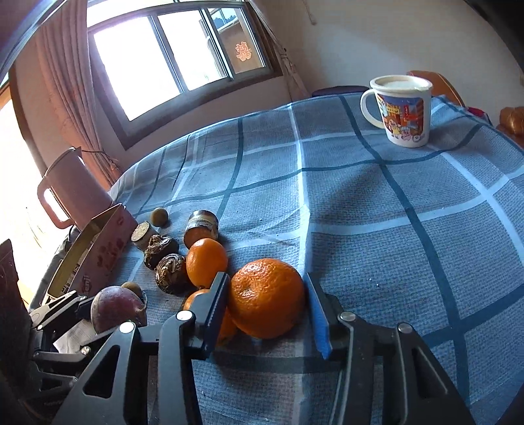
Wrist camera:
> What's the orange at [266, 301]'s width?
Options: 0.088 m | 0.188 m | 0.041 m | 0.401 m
0.041 m
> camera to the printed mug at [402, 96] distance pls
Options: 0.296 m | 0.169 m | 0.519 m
0.169 m
